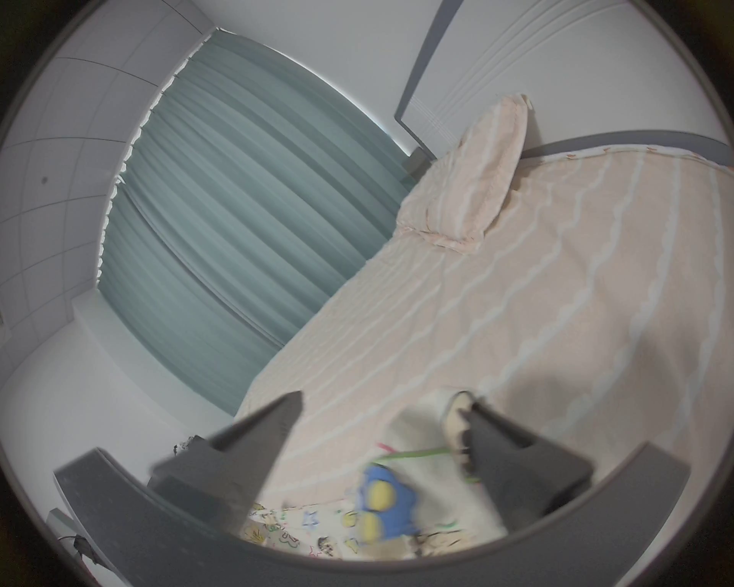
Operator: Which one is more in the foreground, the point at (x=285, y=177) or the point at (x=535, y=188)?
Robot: the point at (x=535, y=188)
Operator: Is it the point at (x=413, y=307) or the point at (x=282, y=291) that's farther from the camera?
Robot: the point at (x=282, y=291)
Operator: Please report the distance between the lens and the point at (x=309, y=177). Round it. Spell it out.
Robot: forty-six inches
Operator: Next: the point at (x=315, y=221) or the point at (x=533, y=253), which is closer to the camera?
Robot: the point at (x=533, y=253)
